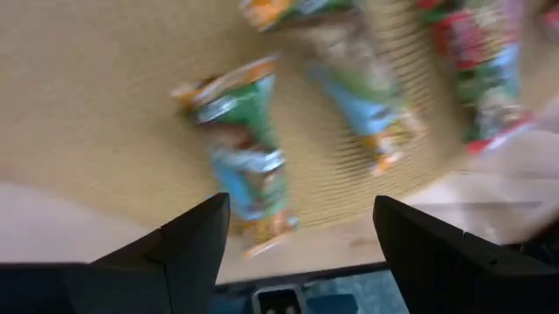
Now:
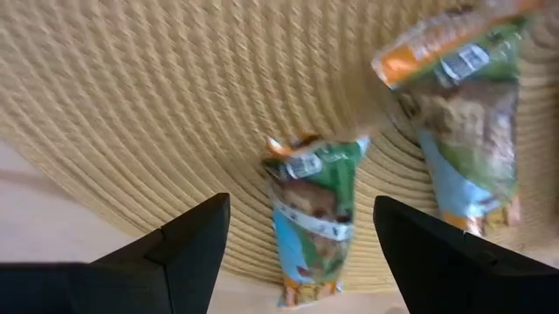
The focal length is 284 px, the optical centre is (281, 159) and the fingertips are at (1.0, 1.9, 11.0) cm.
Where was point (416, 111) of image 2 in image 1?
[294, 45]
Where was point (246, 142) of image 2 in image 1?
[164, 102]
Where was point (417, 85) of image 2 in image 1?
[287, 22]
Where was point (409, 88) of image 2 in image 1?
[280, 26]
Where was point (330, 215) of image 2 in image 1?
[253, 147]
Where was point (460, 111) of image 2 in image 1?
[329, 37]
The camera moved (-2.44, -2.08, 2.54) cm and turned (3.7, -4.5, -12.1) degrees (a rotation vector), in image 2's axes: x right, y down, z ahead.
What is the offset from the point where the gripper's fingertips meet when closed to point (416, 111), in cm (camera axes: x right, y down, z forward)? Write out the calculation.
Match in image 1: (294, 45)
Lens distortion: small
With the camera's turn undone = (294, 45) rotated by (-3.7, 4.5, 12.1) degrees = (337, 72)
Disparity in x = 337 − 416 = -79 px
Pixels from centre = 337 − 281 = 56 px
Depth = (focal length × move right − pixels from centre × move ahead) ÷ disparity = (284 × (-2.44) − 56 × 2.54) ÷ (-79) = (-692.96 − 142.24) ÷ (-79) = -835.2 ÷ (-79) = 10.6 cm
Right of the camera = (x − centre x) × depth ÷ focal length = (416 − 281) × 10.6 ÷ 284 = 5.0 cm
Down from the camera = (y − centre y) × depth ÷ focal length = (111 − 159) × 10.6 ÷ 284 = -1.8 cm
From the fingertips = (right, down, depth) − fingertips = (5.0, -1.8, 10.6) − (1.0, 1.9, 11.0) = (4.0, -3.7, -0.4) cm
If I closed now, would that point be between the fingertips? no
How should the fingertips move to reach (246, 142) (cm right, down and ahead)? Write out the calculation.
Match in image 1: (164, 102)
Lens distortion: small
With the camera's turn undone = (164, 102) rotated by (-3.7, 4.5, 12.1) degrees = (202, 102)
Disparity in x = 202 − 246 = -44 px
Pixels from centre = 202 − 281 = -79 px
Depth = (focal length × move right − pixels from centre × move ahead) ÷ disparity = (284 × (-2.44) − (-79) × 2.54) ÷ (-44) = (-692.96 − (-200.66)) ÷ (-44) = -492.3 ÷ (-44) = 11.2 cm
Right of the camera = (x − centre x) × depth ÷ focal length = (246 − 281) × 11.2 ÷ 284 = -1.4 cm
Down from the camera = (y − centre y) × depth ÷ focal length = (142 − 159) × 11.2 ÷ 284 = -0.7 cm
From the fingertips = (right, down, depth) − fingertips = (-1.4, -0.7, 11.2) − (1.0, 1.9, 11.0) = (-2.4, -2.6, 0.2) cm
If I closed now, would that point be between the fingertips? no
